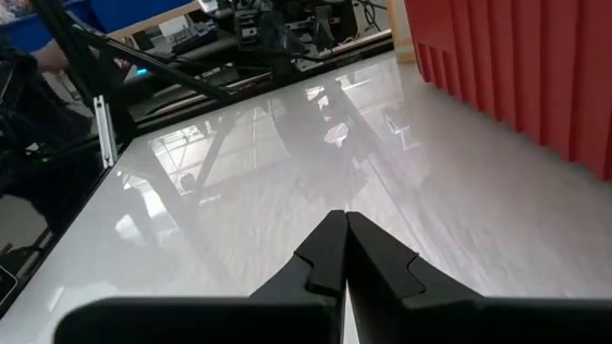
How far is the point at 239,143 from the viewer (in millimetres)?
580

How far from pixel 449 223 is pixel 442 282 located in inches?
9.94

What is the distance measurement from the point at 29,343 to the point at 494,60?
50.8cm

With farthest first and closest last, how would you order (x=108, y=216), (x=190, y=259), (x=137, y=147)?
1. (x=137, y=147)
2. (x=108, y=216)
3. (x=190, y=259)

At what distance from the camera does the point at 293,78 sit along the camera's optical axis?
779 mm

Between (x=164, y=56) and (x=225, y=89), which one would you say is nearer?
(x=225, y=89)

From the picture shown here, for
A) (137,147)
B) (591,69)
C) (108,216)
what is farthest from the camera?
(137,147)

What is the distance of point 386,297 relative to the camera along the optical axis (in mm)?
66

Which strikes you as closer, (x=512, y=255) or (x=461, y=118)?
(x=512, y=255)

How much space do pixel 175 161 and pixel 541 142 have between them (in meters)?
0.52

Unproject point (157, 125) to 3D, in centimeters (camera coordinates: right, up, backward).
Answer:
(-33.3, 10.4, -79.0)

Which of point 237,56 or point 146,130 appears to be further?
point 237,56

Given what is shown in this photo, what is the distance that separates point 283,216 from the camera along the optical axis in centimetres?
37.4

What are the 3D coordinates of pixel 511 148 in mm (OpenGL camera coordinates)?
(207, 24, -350)

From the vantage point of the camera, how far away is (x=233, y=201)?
429 millimetres

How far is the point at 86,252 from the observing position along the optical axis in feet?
1.41

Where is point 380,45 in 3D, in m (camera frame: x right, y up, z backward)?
(0.160, 0.273, -0.750)

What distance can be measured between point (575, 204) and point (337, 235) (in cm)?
27.8

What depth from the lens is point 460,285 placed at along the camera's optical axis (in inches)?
2.47

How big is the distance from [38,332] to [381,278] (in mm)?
398

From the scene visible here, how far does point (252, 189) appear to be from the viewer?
0.44 m

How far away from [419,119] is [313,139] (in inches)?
5.78

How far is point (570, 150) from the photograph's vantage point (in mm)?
283
